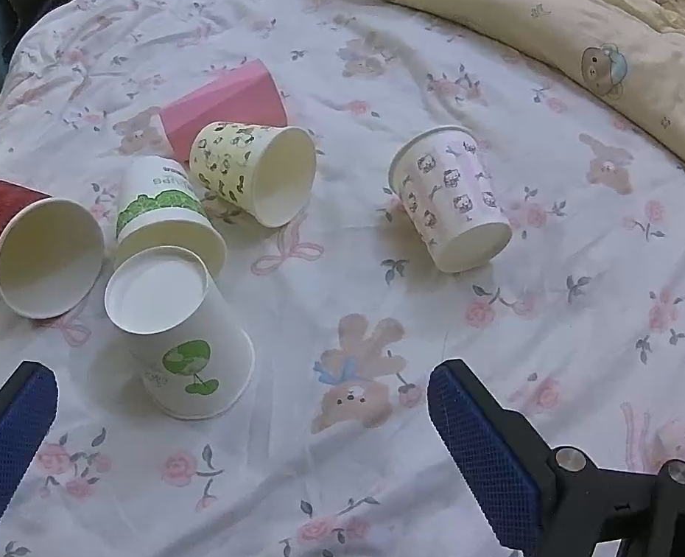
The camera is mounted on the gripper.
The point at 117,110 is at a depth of 409 millimeters.
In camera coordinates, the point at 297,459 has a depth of 218 millimeters.
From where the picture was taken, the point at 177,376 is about 210 millimeters away.
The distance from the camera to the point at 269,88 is 329 millimeters.
